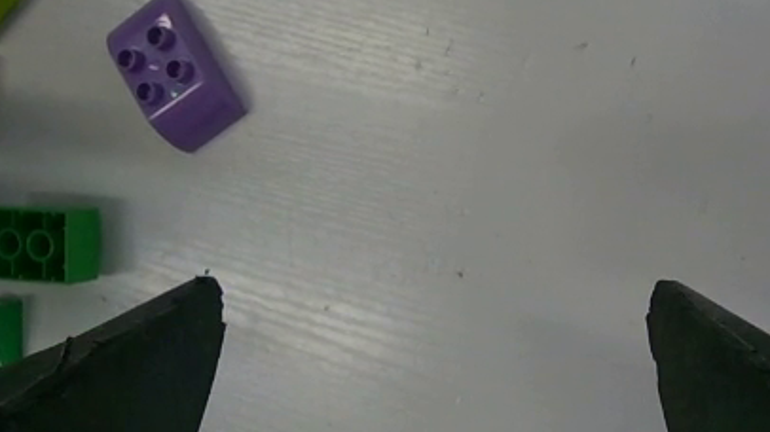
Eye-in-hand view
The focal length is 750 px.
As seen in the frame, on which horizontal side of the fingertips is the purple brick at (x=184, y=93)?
left
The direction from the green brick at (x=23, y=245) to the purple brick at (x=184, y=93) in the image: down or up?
up
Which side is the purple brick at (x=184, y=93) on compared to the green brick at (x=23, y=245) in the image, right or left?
right
